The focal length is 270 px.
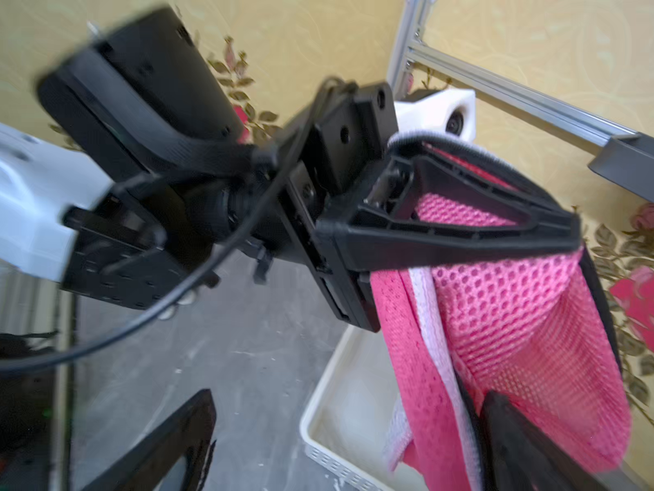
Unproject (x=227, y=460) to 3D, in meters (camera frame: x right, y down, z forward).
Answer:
(-0.134, 0.272, 0.383)

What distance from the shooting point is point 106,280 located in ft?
0.584

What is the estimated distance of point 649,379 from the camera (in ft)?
1.325

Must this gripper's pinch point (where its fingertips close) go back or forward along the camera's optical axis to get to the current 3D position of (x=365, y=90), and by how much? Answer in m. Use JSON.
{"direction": "forward", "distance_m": 0.032}

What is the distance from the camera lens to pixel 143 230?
177 mm

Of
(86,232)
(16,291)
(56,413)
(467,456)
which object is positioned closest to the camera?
(467,456)

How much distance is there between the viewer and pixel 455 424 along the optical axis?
0.083 m

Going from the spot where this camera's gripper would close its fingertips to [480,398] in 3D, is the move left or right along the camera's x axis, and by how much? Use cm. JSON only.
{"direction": "right", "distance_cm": 4.8}

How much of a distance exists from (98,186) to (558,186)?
2.057ft

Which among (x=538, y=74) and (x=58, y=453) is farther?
(x=538, y=74)

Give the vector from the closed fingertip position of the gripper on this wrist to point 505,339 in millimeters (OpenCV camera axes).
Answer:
(59, -19, 2)

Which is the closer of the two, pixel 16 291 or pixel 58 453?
pixel 58 453

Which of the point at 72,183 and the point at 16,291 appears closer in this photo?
the point at 72,183

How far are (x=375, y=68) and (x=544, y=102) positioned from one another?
37.6 cm

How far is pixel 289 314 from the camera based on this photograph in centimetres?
56.1

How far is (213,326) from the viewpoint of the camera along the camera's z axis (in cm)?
52.0

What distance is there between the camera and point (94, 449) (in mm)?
378

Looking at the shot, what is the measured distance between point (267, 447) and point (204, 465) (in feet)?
1.202

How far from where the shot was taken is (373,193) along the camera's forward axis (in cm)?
11.5

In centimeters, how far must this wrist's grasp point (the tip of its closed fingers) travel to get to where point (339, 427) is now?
39.1

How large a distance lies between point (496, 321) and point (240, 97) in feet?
1.939

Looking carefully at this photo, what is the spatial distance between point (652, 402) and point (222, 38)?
2.954ft

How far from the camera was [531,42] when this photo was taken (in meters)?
0.459

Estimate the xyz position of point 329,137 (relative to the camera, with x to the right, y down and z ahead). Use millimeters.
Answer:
(2, -43, 118)

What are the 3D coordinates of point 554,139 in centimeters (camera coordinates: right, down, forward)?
(39.8, -17.2, 45.8)

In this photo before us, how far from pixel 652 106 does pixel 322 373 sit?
614mm

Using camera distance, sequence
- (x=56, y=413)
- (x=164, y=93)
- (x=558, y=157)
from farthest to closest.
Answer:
(x=558, y=157) → (x=56, y=413) → (x=164, y=93)
